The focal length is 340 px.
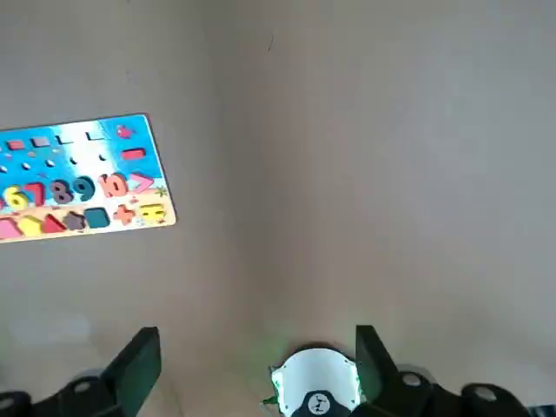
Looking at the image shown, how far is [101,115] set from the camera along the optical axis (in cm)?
48.1

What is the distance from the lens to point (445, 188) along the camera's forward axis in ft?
1.72

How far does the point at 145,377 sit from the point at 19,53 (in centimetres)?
51.5

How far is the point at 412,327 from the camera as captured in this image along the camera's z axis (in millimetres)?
652

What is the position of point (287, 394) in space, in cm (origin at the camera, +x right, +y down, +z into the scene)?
(1.7, 35.1, 63.5)

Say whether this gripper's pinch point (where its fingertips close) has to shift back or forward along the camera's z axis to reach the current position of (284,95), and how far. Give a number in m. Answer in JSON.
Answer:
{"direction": "forward", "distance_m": 0.309}

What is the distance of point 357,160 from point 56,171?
46.3 centimetres

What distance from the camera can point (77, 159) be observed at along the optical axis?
509 mm

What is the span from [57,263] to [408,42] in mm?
663

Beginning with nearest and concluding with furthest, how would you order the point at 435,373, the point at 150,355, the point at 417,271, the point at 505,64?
the point at 150,355 < the point at 505,64 < the point at 417,271 < the point at 435,373

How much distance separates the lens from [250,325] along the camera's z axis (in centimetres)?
65.4

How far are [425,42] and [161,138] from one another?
38.6cm

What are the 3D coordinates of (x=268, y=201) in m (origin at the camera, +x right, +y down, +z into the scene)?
(-0.018, -0.014, 0.536)

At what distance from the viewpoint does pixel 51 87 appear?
464mm

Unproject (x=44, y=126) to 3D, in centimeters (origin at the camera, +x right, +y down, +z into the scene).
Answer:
(-34.2, -12.2, 48.6)

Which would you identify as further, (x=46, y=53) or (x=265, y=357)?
(x=265, y=357)

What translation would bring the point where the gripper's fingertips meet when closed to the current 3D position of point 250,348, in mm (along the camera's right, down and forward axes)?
(-49, 227, 526)

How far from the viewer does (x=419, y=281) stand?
60.1cm

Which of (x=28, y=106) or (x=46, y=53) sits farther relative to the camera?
(x=28, y=106)

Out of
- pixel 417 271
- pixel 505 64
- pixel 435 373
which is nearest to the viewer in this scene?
pixel 505 64

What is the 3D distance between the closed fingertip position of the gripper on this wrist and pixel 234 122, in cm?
37.8

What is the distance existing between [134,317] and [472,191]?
0.64 m

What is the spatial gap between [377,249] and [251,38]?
381mm

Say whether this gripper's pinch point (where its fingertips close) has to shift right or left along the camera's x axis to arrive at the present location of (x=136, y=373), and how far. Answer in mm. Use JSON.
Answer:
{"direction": "left", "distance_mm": 41}

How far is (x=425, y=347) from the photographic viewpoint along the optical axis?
2.214 feet

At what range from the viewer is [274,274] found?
23.57 inches
